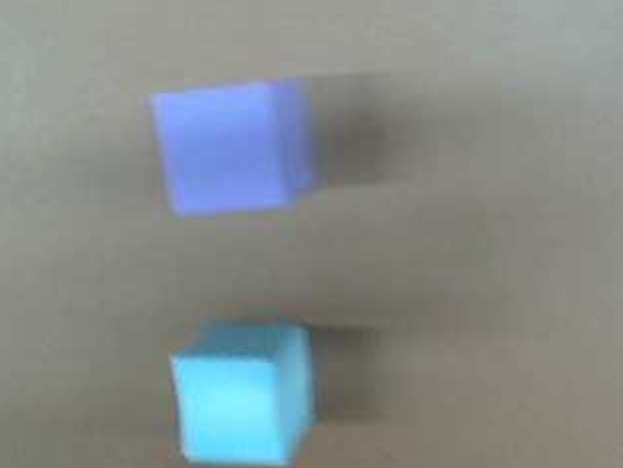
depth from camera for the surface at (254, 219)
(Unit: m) Somewhere near 0.454 m.
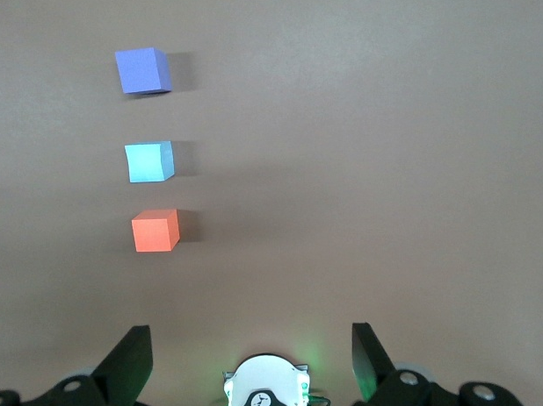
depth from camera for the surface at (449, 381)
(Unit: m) Somewhere near 0.745 m.
